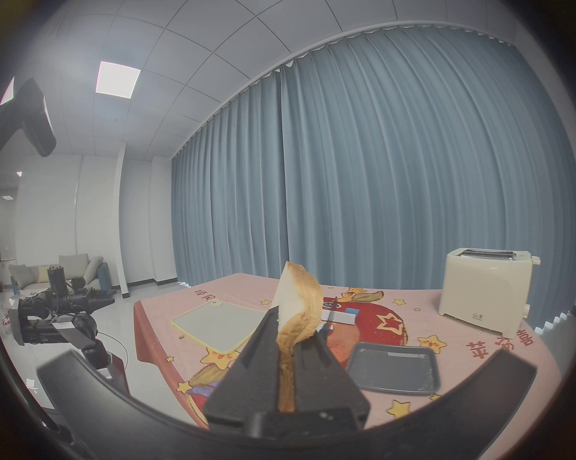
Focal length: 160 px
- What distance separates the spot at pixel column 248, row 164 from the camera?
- 1.513 m
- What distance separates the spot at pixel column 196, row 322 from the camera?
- 0.366 m
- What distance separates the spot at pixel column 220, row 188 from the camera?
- 1.827 m
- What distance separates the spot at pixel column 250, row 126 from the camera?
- 1.514 m
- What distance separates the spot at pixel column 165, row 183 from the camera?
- 2.912 m
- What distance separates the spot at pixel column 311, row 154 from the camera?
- 1.146 m
